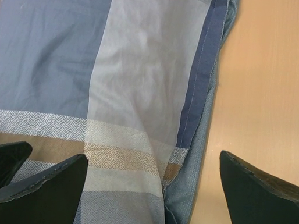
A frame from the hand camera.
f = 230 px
> What is the separation between the fingertips and the pillowcase at 125,74?
Options: 150 millimeters | 79 millimeters | 544 millimeters | 286 millimeters
150 millimeters
